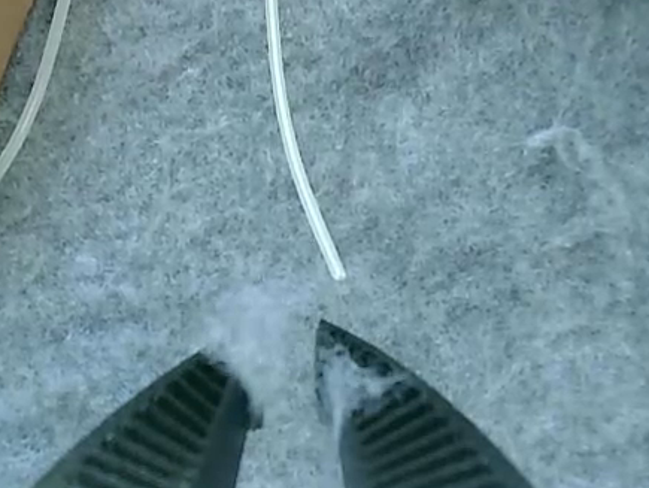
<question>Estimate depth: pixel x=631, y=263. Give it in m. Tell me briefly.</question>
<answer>The depth of pixel x=631, y=263 is 0.160 m.</answer>
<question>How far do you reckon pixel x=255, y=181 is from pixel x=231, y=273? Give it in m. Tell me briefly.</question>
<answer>A string stretched from pixel x=255, y=181 to pixel x=231, y=273 would measure 0.024 m.</answer>
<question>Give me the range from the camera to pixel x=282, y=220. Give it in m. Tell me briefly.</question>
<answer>From the viewpoint of this photo, pixel x=282, y=220 is 0.166 m away.</answer>
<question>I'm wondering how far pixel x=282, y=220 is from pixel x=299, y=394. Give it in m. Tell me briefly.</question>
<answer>The direct distance between pixel x=299, y=394 and pixel x=282, y=220 works out to 0.043 m.</answer>
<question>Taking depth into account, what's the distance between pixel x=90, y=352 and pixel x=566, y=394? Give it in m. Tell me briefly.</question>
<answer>The Euclidean distance from pixel x=90, y=352 to pixel x=566, y=394 measures 0.114 m.</answer>
